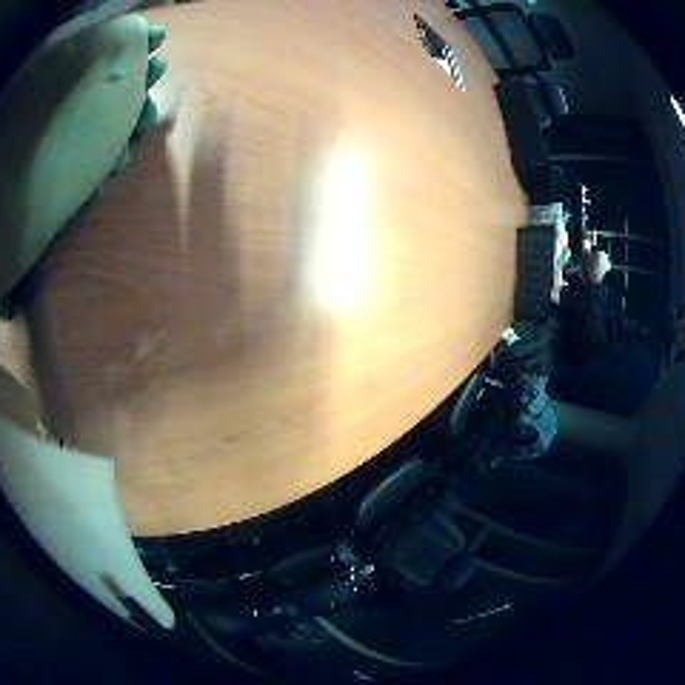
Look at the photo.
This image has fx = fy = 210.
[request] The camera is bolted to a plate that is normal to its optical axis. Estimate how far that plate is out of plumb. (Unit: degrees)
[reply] 46°
